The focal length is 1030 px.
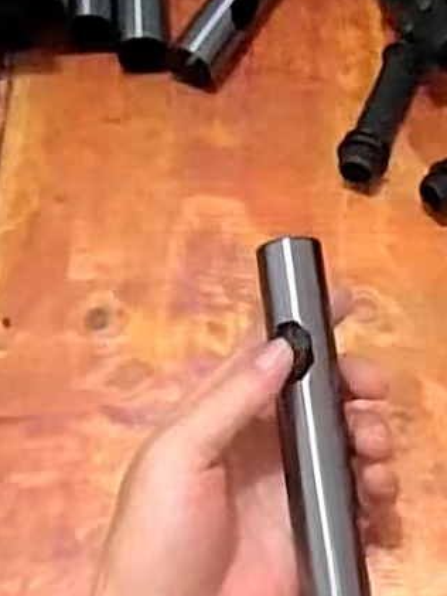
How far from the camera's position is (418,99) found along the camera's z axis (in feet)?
1.76

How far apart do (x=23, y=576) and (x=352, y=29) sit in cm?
32.9

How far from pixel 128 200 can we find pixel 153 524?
203 mm

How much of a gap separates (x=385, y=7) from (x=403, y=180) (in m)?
0.11

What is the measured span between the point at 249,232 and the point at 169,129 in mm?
74

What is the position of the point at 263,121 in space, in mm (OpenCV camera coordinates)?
(21, -89, 532)

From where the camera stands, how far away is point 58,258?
0.50m

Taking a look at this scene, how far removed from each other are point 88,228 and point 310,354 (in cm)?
16.3

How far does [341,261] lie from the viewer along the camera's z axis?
19.19 inches

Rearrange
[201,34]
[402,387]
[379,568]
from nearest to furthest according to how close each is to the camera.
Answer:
[379,568], [402,387], [201,34]

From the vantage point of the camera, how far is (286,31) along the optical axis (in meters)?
0.56

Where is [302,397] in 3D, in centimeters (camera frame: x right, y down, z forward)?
(3.0, 3.7, 38.6)

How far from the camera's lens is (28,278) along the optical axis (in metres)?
0.49

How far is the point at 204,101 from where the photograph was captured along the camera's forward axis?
1.767 feet

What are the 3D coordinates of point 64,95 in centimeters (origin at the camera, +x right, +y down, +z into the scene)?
(-7.9, -10.1, 54.5)

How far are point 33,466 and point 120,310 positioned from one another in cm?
8.4

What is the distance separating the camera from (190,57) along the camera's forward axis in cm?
53.4

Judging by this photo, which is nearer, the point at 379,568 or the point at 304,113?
the point at 379,568

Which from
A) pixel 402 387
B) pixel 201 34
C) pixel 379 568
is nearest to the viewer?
pixel 379 568

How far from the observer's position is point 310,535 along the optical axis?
0.37 m

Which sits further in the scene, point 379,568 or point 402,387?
point 402,387

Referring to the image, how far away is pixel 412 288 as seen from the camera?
0.48 meters
